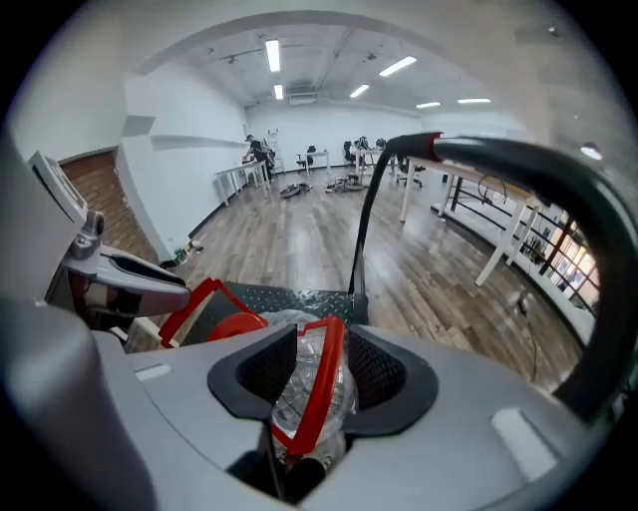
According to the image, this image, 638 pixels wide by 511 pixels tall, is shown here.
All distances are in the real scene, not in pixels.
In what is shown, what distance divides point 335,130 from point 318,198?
4571 mm

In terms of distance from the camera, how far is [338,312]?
0.644 m

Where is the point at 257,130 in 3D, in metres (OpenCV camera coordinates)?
(-2.478, -4.758, 4.616)

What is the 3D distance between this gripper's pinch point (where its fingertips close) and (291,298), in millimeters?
673

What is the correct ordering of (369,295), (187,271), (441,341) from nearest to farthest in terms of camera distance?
1. (441,341)
2. (369,295)
3. (187,271)

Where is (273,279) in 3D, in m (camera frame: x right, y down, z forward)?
(-0.359, 0.208, 1.088)

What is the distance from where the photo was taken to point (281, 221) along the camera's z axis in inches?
75.13

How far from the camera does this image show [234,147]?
136.88 inches

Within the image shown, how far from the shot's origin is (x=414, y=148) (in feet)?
0.538

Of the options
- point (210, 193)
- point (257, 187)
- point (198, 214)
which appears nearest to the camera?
point (198, 214)

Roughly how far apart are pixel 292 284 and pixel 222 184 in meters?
3.248

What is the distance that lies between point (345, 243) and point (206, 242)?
5.640ft

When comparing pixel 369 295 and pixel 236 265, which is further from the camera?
pixel 236 265

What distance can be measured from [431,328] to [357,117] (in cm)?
703.3

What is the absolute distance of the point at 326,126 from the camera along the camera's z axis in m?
4.832

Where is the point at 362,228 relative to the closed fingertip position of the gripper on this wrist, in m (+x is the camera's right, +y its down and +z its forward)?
(0.134, -0.128, 0.344)

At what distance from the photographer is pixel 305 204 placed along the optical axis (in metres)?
2.366

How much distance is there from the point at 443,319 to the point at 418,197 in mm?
2490

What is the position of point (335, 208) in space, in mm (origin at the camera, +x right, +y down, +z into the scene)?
(206, -645, 2121)

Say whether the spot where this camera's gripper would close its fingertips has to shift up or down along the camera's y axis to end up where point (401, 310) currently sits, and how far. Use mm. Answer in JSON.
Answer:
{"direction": "down", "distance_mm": 292}

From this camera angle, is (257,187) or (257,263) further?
(257,187)

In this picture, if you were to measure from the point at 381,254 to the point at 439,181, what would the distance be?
15.244 feet

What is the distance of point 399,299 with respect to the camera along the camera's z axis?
0.848 m

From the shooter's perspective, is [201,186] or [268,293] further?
[201,186]

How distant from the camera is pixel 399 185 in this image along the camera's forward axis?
124.39 inches

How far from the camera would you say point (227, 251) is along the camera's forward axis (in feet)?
4.759

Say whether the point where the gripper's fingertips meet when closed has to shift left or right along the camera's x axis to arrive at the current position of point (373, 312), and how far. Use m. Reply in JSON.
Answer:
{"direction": "right", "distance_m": 0.307}
